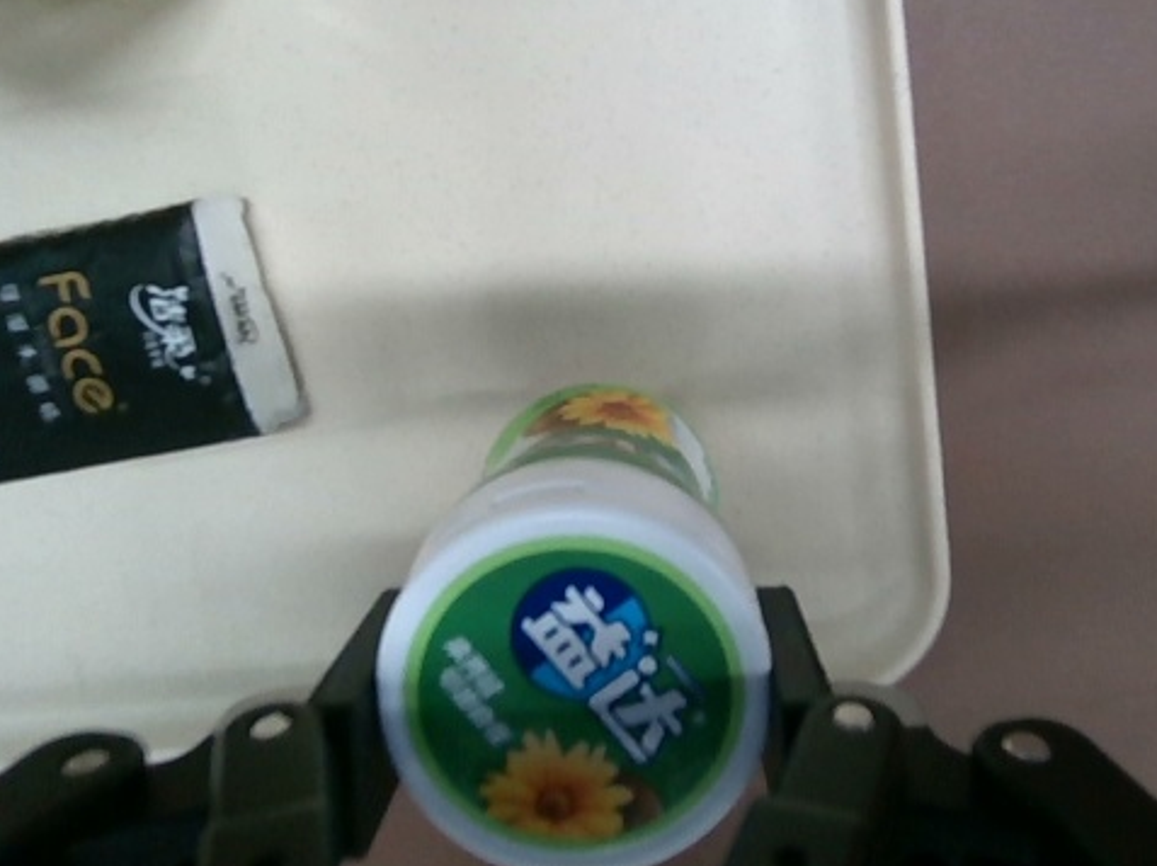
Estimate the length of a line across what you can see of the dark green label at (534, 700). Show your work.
Real size ≈ 4.4 cm
Opposite edges: (410, 725), (736, 660)
Size in the image = √((736 - 410)² + (725 - 660)²) = 332 px
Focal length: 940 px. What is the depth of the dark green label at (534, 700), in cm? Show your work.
Depth = focal length · real size / size in the image = 940 · 4.4 / 332 = 12.5 cm
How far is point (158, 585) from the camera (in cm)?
24.5
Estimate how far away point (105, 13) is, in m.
0.214
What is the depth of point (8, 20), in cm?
21.6
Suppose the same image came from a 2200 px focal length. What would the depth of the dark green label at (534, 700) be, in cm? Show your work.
Depth = focal length · real size / size in the image = 2200 · 4.4 / 332 = 29.2 cm
